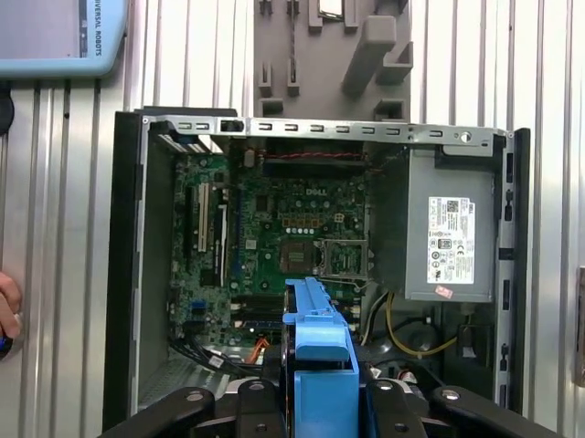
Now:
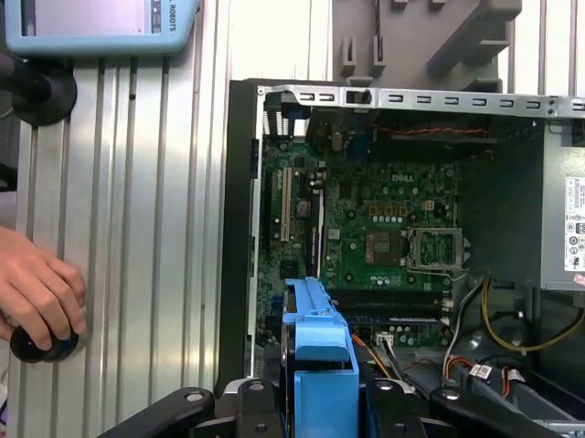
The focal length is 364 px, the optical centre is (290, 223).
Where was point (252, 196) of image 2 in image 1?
[137, 216]
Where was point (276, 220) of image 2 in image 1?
[195, 232]
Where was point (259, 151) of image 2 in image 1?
[144, 175]
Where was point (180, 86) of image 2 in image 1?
[111, 105]
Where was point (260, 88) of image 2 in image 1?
[144, 117]
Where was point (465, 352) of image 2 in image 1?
[376, 356]
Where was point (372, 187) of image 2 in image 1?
[287, 200]
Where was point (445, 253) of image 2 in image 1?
[356, 262]
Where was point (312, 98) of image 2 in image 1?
[189, 127]
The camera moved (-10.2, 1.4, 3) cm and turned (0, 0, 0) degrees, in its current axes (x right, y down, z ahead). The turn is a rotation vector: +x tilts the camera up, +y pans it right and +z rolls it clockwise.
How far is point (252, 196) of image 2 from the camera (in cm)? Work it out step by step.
Match in image 1: (137, 216)
Lens distortion: small
With the camera's turn undone = (137, 216) rotated by (0, 0, 0) degrees = (137, 216)
Parallax in x = 137 - 252 = -115 px
Pixels from centre = 137 - 290 = -153 px
Depth = (focal length * move right - pixels from centre * move ahead) / parallax = (364 * (-10.2) - (-153) * 3) / (-115) = (-3712.8 - (-459)) / (-115) = -3253.8 / (-115) = 28.3 cm
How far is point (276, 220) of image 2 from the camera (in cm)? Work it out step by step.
Match in image 1: (195, 232)
Lens distortion: small
With the camera's turn undone = (195, 232) rotated by (0, 0, 0) degrees = (195, 232)
Parallax in x = 195 - 276 = -81 px
Pixels from centre = 195 - 290 = -95 px
Depth = (focal length * move right - pixels from centre * move ahead) / parallax = (364 * (-10.2) - (-95) * 3) / (-81) = (-3712.8 - (-285)) / (-81) = -3427.8 / (-81) = 42.3 cm
